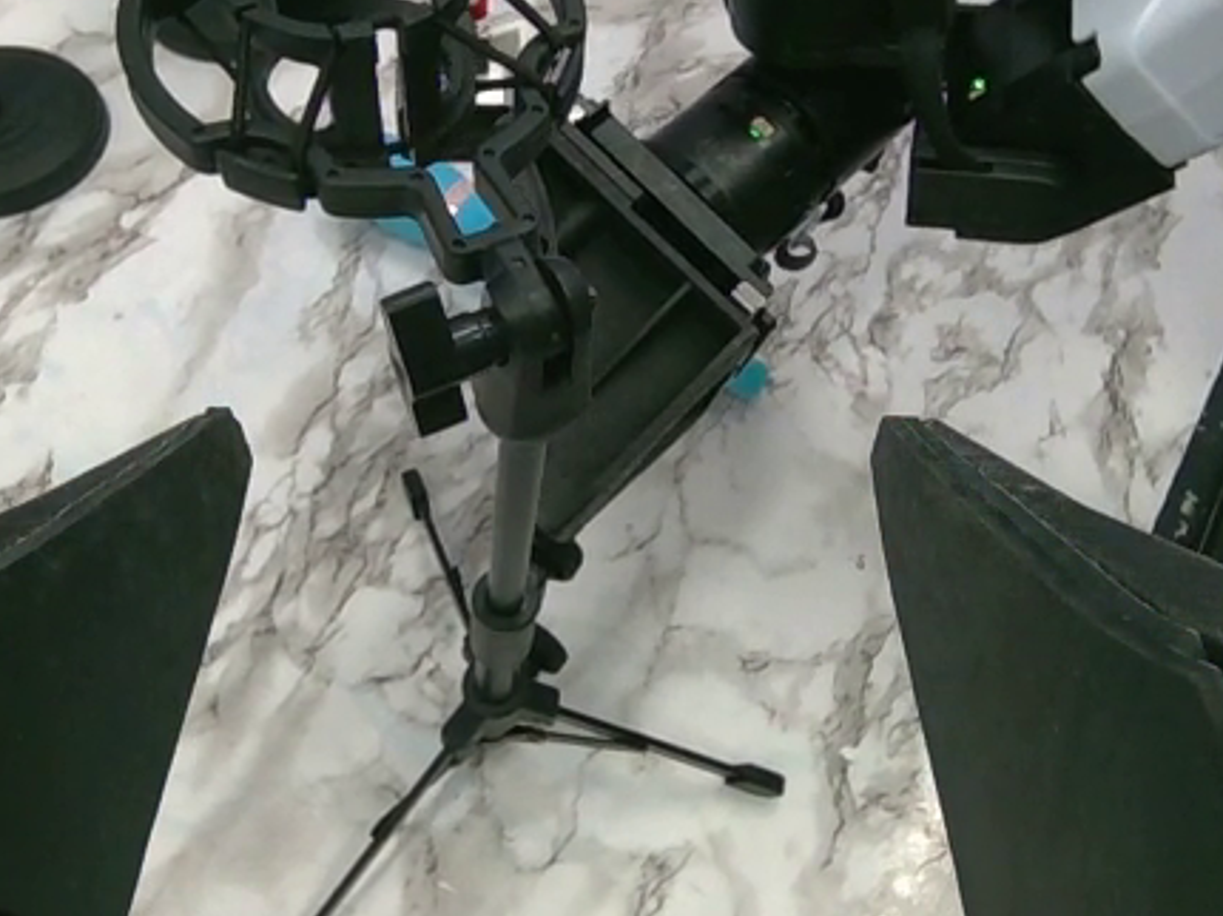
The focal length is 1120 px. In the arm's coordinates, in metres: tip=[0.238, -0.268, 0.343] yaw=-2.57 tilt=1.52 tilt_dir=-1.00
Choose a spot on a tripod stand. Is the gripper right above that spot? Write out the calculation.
Tripod stand: pixel (521, 351)
Where the gripper would land: (503, 886)
Error right in the image ~ -0.006 m
Error up in the image ~ 0.033 m
Image right, in the arm's axes = (cos(yaw), sin(yaw)) = (cos(-2.57), sin(-2.57)) = (-0.841, -0.541)
Image up, in the arm's axes = (-sin(yaw), cos(yaw)) = (0.541, -0.841)
Move = error right * image right + error up * image up = -0.006 * (-0.841, -0.541) + 0.033 * (0.541, -0.841) = (0.023, -0.025) m
Goal = tip + move = (0.238, -0.268) + (0.023, -0.025) = (0.261, -0.293) m
Length of the move = sqrt(0.023**2 + (-0.025)**2) = 0.034 m
Lined up (within 0.02 m)? 0.034 >= 0.02, so no
